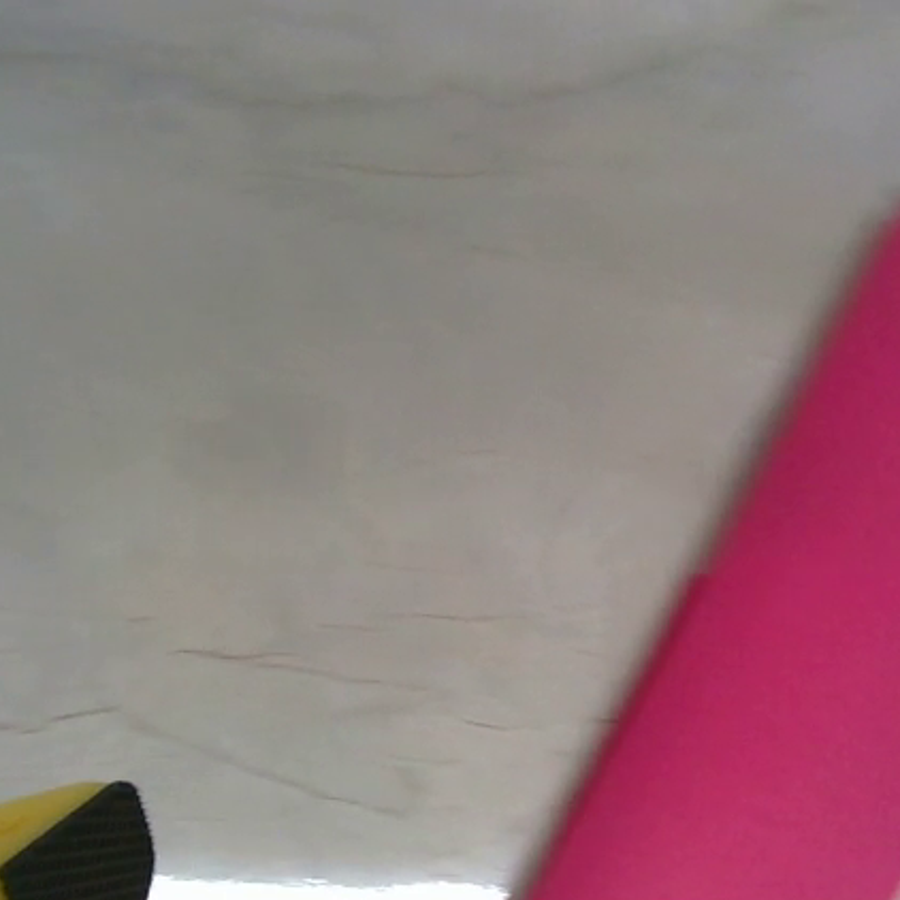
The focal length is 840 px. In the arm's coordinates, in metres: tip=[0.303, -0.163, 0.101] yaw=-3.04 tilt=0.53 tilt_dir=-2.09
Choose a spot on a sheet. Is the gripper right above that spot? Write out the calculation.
Sheet: pixel (854, 634)
Spot straight below the gripper: (394, 669)
Gap right in the image ≈ 0.112 m
Gap up in the image ≈ 0.001 m
Image right, in the arm's axes = (cos(yaw), sin(yaw)) = (cos(-3.04), sin(-3.04)) = (-0.995, -0.101)
Image up, in the arm's axes = (-sin(yaw), cos(yaw)) = (0.101, -0.995)
Move = gap right · image right + gap up · image up = 0.112 · (-0.995, -0.101) + 0.001 · (0.101, -0.995) = (-0.111, -0.012) m
Goal = tip + move = (0.303, -0.163) + (-0.111, -0.012) = (0.192, -0.175) m
Length of the move = √((-0.111)² + (-0.012)²) = 0.112 m
Lined up (within 0.02 m)? 0.112 ≥ 0.02, so no
